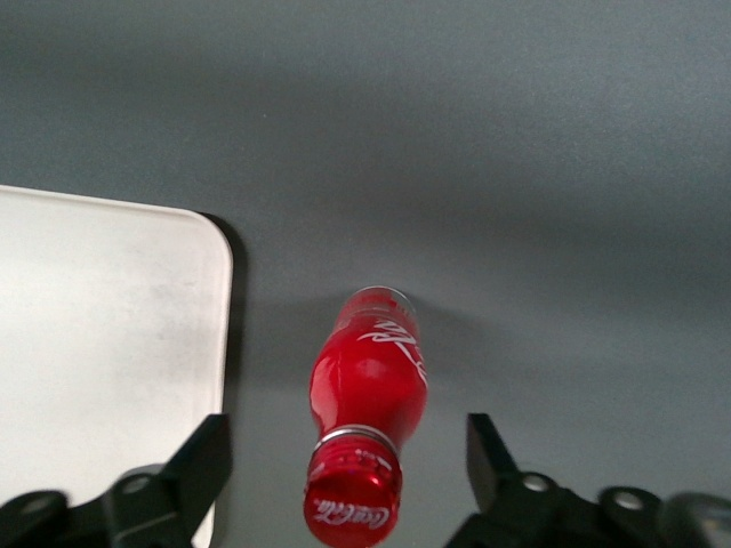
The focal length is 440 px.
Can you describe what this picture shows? A red Coca-Cola bottle is on a grey surface between two black gripper fingers, with a white, tray-like object with rounded corners to the left.
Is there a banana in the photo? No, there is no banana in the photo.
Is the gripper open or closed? The gripper is open.
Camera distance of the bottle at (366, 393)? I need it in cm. 14.6 centimeters.
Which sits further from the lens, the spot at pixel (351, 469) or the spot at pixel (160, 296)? The spot at pixel (160, 296).
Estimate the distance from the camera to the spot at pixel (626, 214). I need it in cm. 27.8 centimeters.
